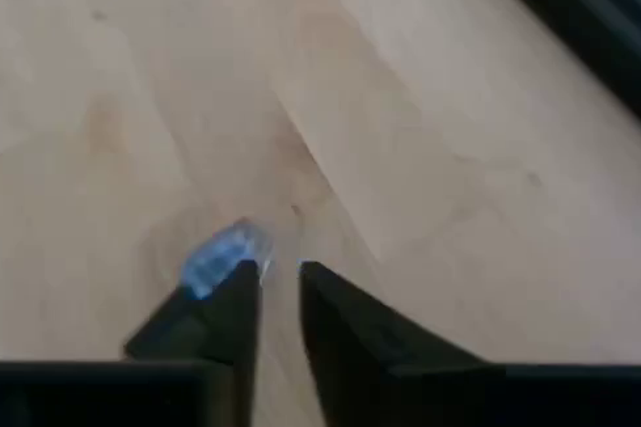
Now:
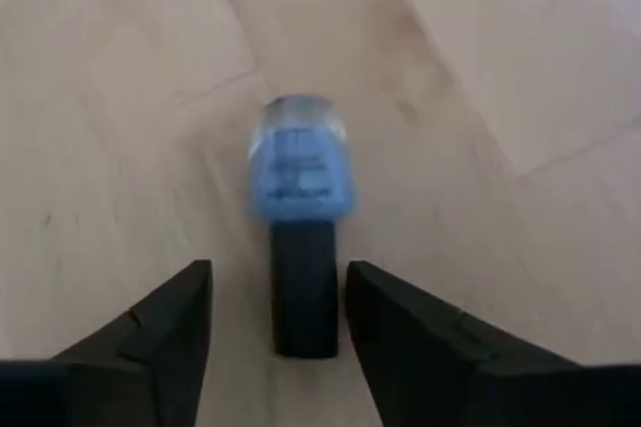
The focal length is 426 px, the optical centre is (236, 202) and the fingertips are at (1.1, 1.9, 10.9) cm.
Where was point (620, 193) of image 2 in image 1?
[446, 272]
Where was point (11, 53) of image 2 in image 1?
[22, 179]
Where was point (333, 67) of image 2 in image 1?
[248, 184]
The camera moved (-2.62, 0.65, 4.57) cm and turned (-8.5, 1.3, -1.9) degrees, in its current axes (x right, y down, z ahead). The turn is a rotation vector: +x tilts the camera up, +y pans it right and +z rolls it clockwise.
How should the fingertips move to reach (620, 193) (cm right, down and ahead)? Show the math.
Same point in image 1: (446, 272)
Lens distortion: small
Without the rotation = (446, 272) rotated by (8.5, -1.3, 1.9) degrees = (430, 214)
Parallax in x = 430 − 620 = -190 px
Pixels from centre = 430 − 236 = 194 px
Depth = (focal length × move right − pixels from centre × move ahead) ÷ parallax = (426 × (-2.62) − 194 × 4.57) ÷ (-190) = (-1116.12 − 886.58) ÷ (-190) = -2002.7 ÷ (-190) = 10.5 cm
Right of the camera = (x − centre x) × depth ÷ focal length = (620 − 236) × 10.5 ÷ 426 = 9.5 cm
Down from the camera = (y − centre y) × depth ÷ focal length = (193 − 202) × 10.5 ÷ 426 = -0.2 cm
From the fingertips = (right, down, depth) − fingertips = (9.5, -0.2, 10.5) − (1.1, 1.9, 10.9) = (8.4, -2.1, -0.4) cm
Between the fingers? no
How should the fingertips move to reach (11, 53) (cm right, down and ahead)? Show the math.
Same point in image 1: (22, 179)
Lens distortion: small
Without the rotation = (22, 179) rotated by (8.5, -1.3, 1.9) degrees = (7, 106)
Parallax in y = 106 − 53 = 53 px
Pixels from centre = 106 − 202 = -96 px
Depth = (focal length × move down − pixels from centre × move ahead) ÷ parallax = (426 × 0.65 − (-96) × 4.57) ÷ 53 = (276.9 − (-438.72)) ÷ 53 = 715.62 ÷ 53 = 13.5 cm
Right of the camera = (x − centre x) × depth ÷ focal length = (11 − 236) × 13.5 ÷ 426 = -7.1 cm
Down from the camera = (y − centre y) × depth ÷ focal length = (53 − 202) × 13.5 ÷ 426 = -4.7 cm
From the fingertips = (right, down, depth) − fingertips = (-7.1, -4.7, 13.5) − (1.1, 1.9, 10.9) = (-8.2, -6.6, 2.6) cm
Between the fingers? no
